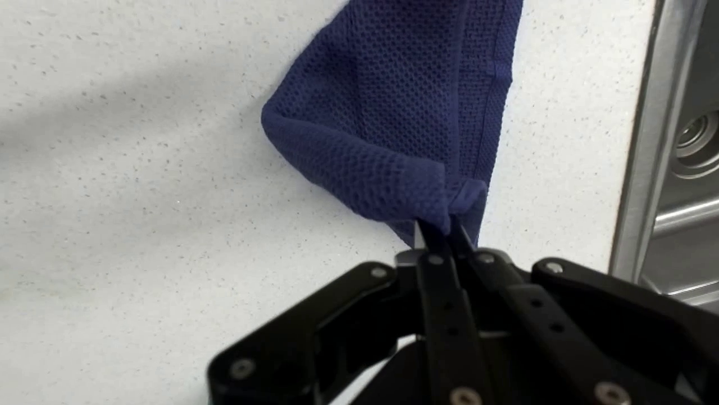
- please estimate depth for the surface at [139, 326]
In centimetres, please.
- In camera coordinates, the surface at [139, 326] has a depth of 42.3cm.
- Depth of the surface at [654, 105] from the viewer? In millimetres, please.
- The camera sees the surface at [654, 105] at a depth of 372mm.
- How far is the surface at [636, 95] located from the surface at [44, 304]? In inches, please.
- The straight-line distance between the surface at [636, 95] and the surface at [44, 304] is 22.8in.
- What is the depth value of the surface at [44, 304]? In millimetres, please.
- Measured from the camera, the surface at [44, 304] is 388mm away.
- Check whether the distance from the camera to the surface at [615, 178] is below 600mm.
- Yes
